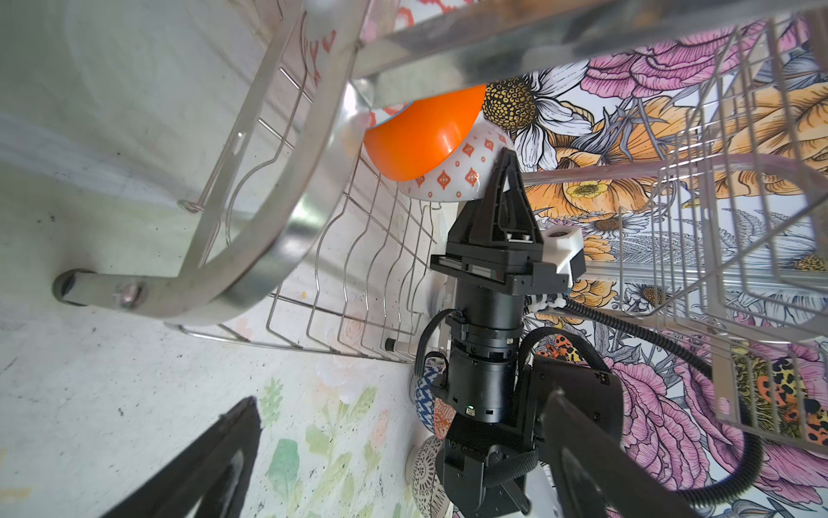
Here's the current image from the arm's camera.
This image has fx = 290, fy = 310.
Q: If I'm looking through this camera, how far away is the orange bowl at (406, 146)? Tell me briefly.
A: It's roughly 21 cm from the lens.
